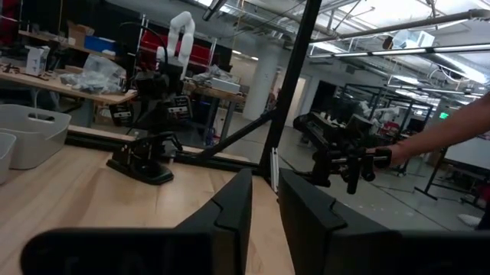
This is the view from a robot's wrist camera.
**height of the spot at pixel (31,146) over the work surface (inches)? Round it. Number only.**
2

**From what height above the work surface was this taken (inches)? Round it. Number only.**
12

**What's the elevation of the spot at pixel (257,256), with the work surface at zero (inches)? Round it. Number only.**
0

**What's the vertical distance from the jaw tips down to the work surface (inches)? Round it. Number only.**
10

